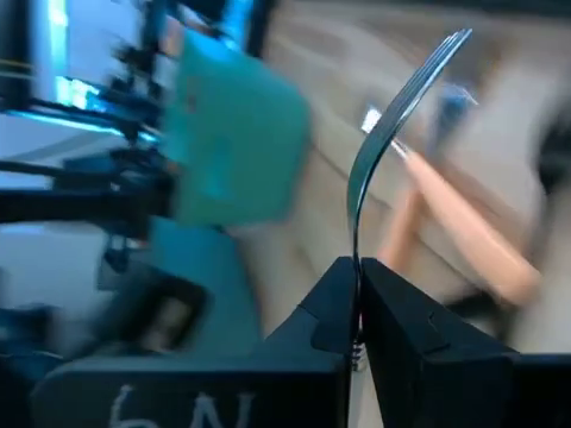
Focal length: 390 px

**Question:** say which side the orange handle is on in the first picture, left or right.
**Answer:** right

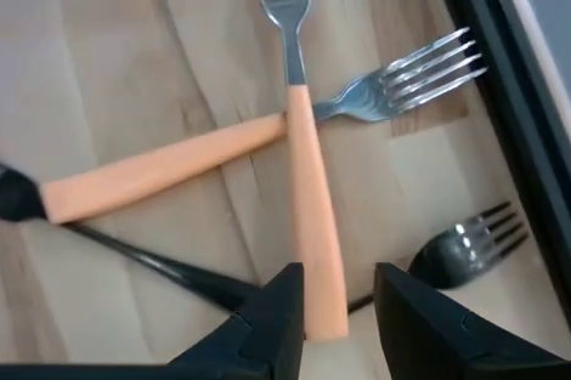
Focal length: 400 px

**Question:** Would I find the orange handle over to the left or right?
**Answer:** left

